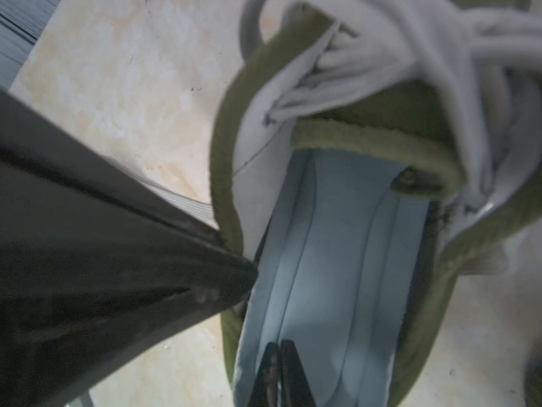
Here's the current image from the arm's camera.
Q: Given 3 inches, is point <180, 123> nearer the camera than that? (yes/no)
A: No
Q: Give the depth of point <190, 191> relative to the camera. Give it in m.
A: Approx. 0.195 metres
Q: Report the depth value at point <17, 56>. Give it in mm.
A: Approx. 328 millimetres
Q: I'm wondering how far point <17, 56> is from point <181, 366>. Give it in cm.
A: Approx. 42.7 centimetres
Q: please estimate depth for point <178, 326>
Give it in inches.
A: Approx. 2.6 inches
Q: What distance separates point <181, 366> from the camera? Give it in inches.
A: Approx. 7.3 inches
